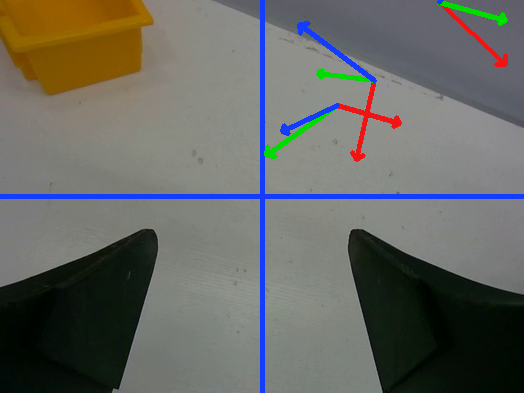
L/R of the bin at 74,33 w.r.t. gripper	left
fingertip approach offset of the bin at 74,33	21.9 centimeters
